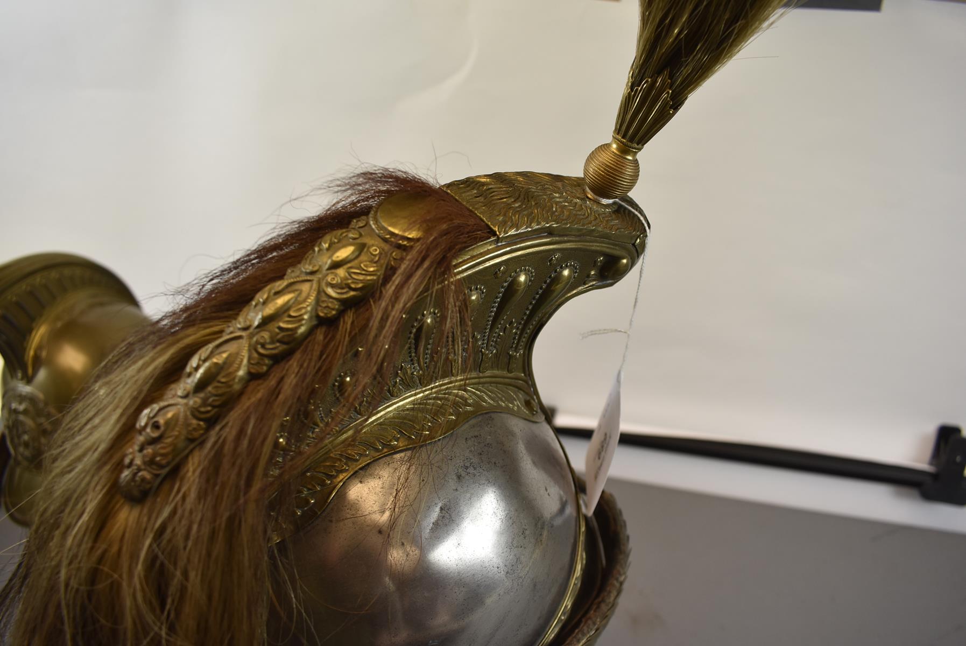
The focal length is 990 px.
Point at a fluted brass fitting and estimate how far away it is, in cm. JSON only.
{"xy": [611, 171], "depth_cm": 42.3}
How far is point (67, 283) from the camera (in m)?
0.683
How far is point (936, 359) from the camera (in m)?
0.792
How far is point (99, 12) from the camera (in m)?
0.830
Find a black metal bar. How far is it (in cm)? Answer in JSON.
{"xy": [776, 458], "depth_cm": 79.7}
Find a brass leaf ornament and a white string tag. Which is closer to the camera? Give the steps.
Brass leaf ornament: at (256, 346), depth ≈ 36.6 cm
White string tag: at (607, 420), depth ≈ 49.6 cm
Compare the depths: 36.6 < 49.6
Answer: brass leaf ornament
